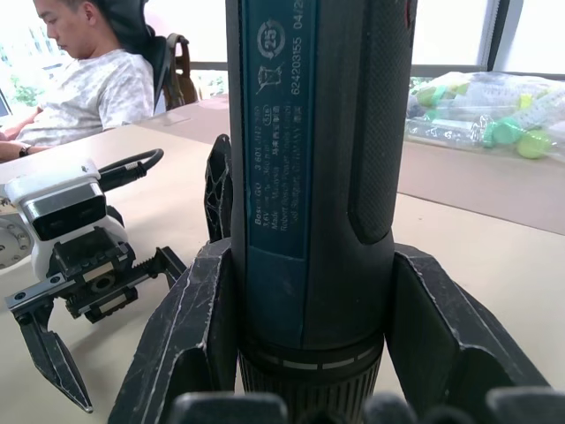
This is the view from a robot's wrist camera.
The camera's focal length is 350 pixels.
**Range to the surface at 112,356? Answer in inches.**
9.2 in

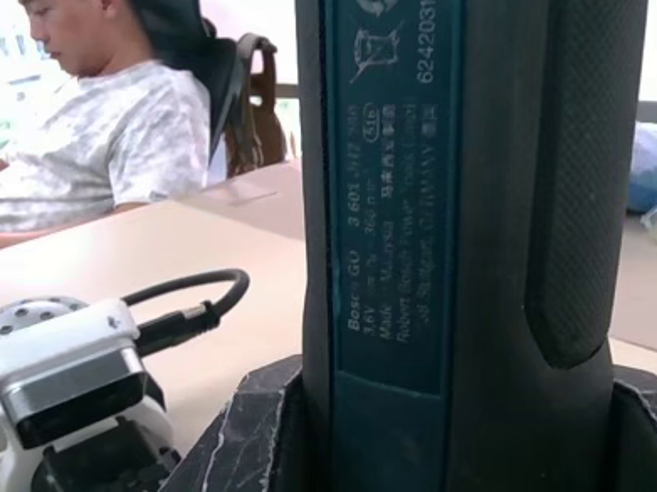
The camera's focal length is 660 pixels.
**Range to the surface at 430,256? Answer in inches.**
2.5 in

